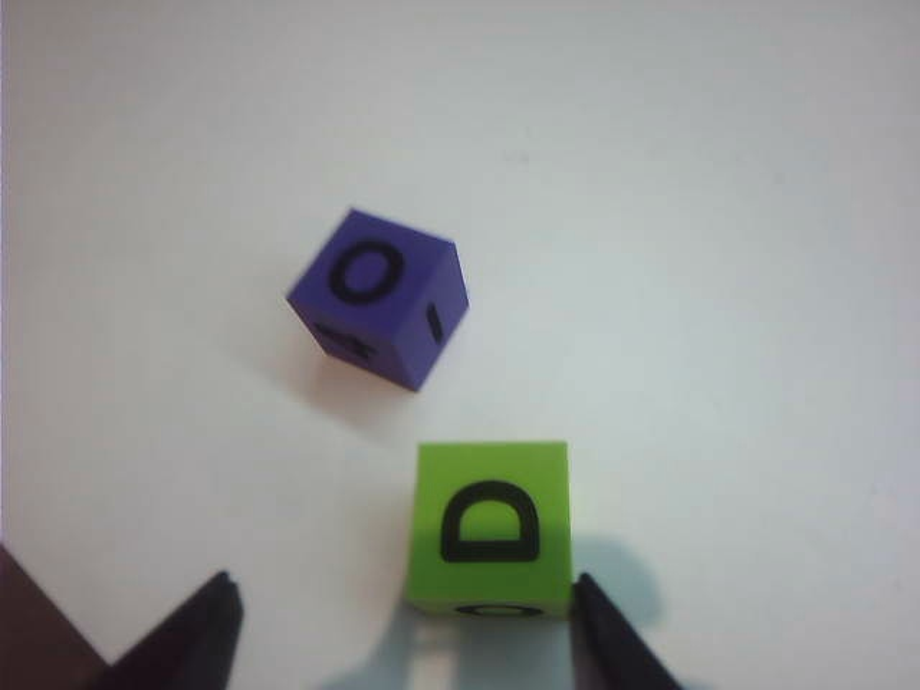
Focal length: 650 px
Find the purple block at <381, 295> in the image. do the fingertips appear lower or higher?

Lower

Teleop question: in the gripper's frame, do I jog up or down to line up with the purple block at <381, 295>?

Down

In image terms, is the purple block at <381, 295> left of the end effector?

Yes

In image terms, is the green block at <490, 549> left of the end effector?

No

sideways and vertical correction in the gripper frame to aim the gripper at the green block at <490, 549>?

Right by 1.4 centimetres / down by 8.1 centimetres

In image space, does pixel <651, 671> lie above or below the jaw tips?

Below

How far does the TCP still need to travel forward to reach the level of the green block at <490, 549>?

7.9 centimetres

